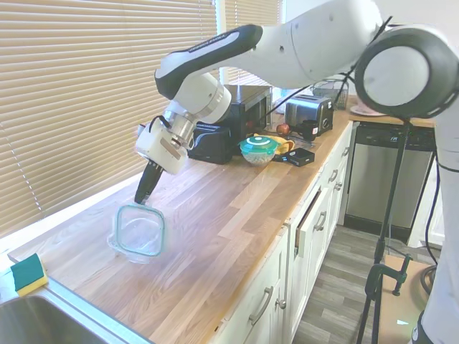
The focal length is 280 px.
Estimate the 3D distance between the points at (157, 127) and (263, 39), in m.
0.287
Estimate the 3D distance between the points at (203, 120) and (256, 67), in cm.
20.7
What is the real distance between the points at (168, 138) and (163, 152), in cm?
3.4
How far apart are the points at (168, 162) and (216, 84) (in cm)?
22.3
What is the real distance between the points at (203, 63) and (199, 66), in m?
0.012
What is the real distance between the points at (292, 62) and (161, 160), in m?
0.371
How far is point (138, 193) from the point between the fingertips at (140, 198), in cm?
1.4
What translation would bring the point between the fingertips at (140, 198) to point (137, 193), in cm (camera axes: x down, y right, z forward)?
-1.2, -0.7, -0.6
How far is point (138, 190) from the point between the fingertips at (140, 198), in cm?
2.0
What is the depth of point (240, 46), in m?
0.472
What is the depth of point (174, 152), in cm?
72.4
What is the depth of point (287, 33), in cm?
45.1
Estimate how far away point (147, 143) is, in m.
0.602
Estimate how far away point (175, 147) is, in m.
0.717
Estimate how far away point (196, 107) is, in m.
0.611
